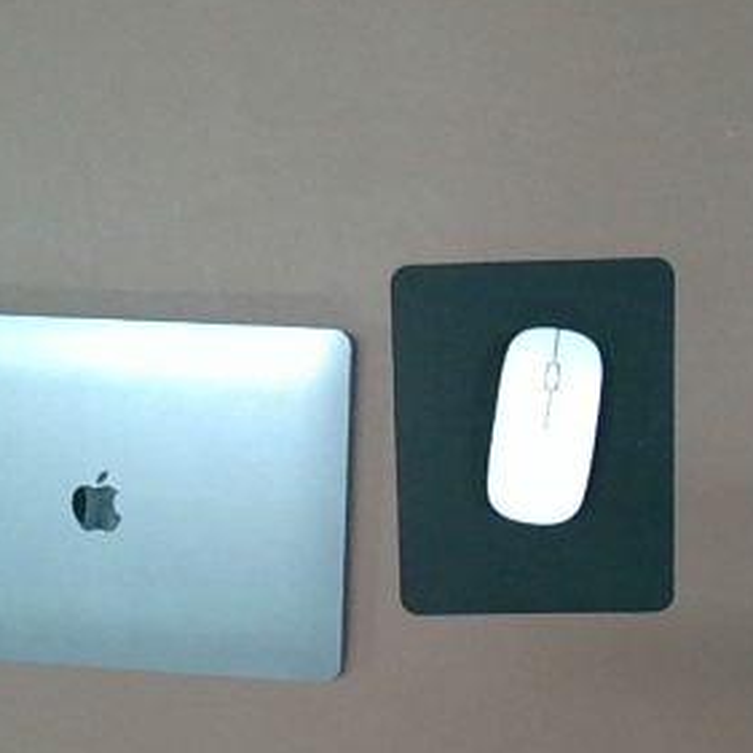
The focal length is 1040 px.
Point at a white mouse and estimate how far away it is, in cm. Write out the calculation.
Position in the image: (548, 384)
Endpoints: (532, 524), (557, 327)
Size in the image = sqrt((557 - 532)**2 + (524 - 327)**2) = 199 px
Real size ~ 11.3 cm
Distance from the camera = focal length * real size / size in the image = 1040 * 11.3 / 199 = 59.1 cm
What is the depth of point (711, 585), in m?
0.620
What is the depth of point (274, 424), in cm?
60.9
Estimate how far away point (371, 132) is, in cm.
59.5
